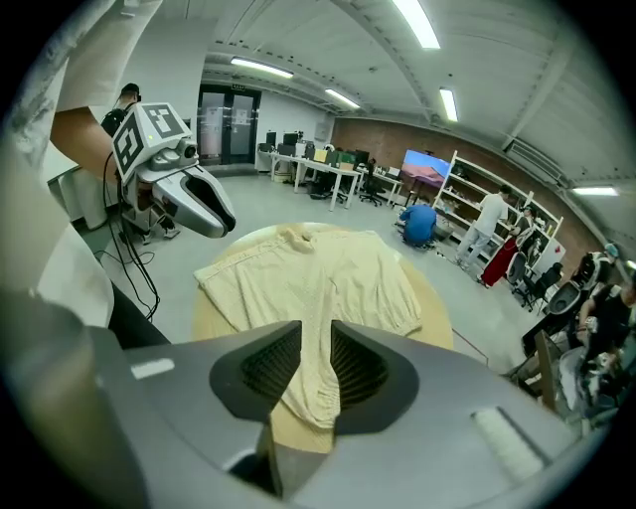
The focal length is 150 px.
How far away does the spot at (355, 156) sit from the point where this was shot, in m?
2.392
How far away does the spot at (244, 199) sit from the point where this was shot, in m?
2.594
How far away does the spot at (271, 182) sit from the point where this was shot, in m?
3.818
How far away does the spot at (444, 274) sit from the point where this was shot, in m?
1.741
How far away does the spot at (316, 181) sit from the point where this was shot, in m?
3.355
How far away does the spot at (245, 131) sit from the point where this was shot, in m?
3.668
